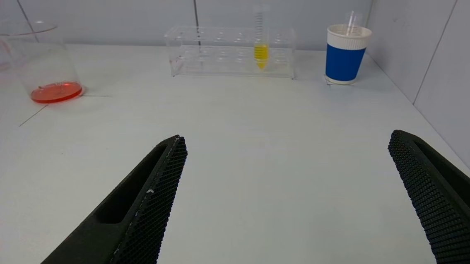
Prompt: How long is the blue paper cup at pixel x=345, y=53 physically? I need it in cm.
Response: Somewhere around 8.7 centimetres.

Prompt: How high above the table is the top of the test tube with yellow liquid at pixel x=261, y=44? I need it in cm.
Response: It reaches 7.9 centimetres.

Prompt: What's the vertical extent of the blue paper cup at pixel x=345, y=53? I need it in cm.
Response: I'd say 8.9 centimetres.

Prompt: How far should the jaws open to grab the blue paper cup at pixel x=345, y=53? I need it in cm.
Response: I'd say 6.2 centimetres.

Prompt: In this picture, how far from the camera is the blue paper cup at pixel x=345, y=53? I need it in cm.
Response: The camera is 46.2 centimetres from the blue paper cup at pixel x=345, y=53.

